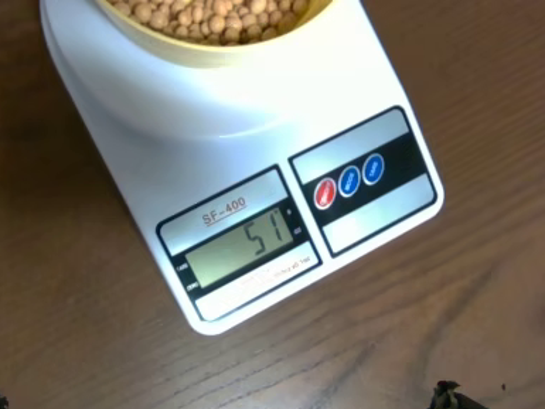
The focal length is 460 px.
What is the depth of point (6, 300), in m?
0.227
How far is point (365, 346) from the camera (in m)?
0.251
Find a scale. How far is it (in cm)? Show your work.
Location: (234, 170)
Endpoints: (111, 176), (378, 39)
Size in the image = sqrt((378 - 111)^2 + (176 - 39)^2) = 300 px
True size: about 15.1 cm
Distance from the camera = focal length * true size / size in the image = 460 * 15.1 / 300 = 23.2 cm
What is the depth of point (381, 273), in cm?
25.4
